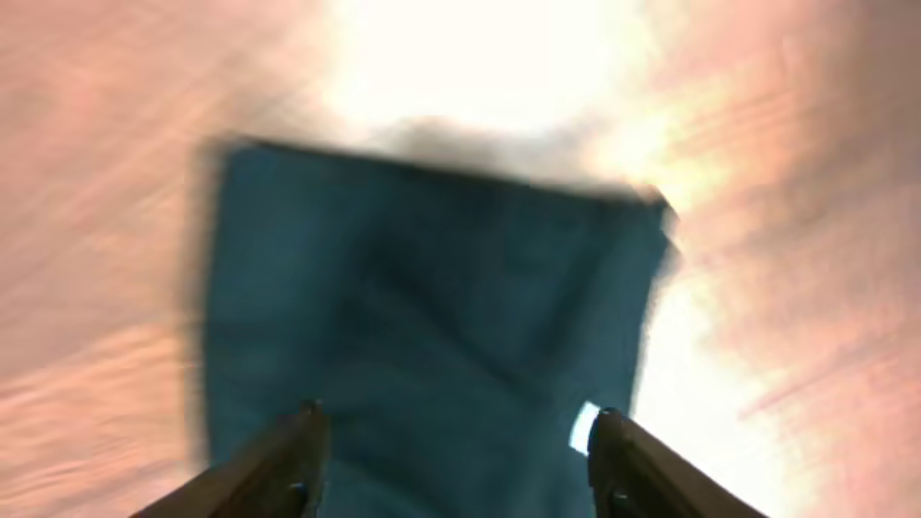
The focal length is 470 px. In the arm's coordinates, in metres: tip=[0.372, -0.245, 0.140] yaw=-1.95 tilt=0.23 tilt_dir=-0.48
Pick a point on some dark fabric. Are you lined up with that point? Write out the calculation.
Dark fabric: at (426, 297)
Going straight down, the gripper lands at: (453, 260)
Gap right in the image: about -0.014 m
Gap up in the image: about -0.019 m
Image right, in the arm's axes = (cos(yaw), sin(yaw)) = (cos(-1.95), sin(-1.95)) = (-0.370, -0.929)
Image up, in the arm's axes = (-sin(yaw), cos(yaw)) = (0.929, -0.370)
Move = gap right * image right + gap up * image up = -0.014 * (-0.370, -0.929) + (-0.019) * (0.929, -0.370) = (-0.012, 0.020) m
Target = tip + move = (0.372, -0.245) + (-0.012, 0.020) = (0.360, -0.225) m
Length of the move = sqrt((-0.012)^2 + 0.020^2) = 0.023 m
Lined up (within 0.02 m)? 0.023 >= 0.02, so no
